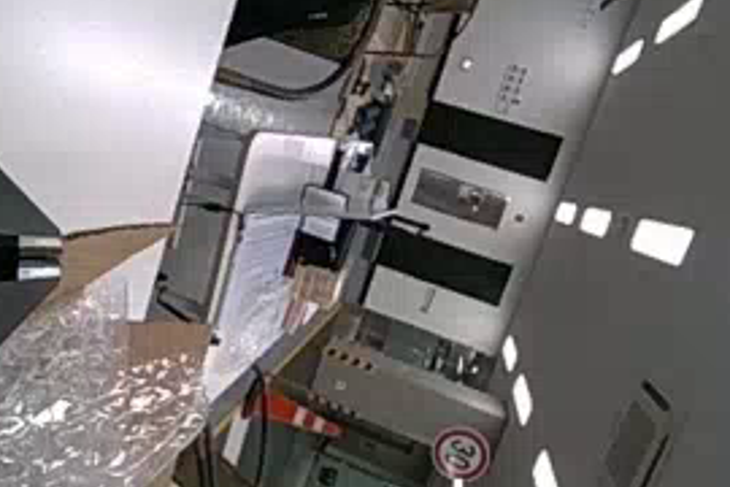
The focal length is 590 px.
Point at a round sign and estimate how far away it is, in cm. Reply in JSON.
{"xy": [460, 445], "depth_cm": 467.6}
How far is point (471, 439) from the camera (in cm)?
464.6
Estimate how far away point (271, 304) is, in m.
1.353
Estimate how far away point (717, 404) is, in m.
3.107
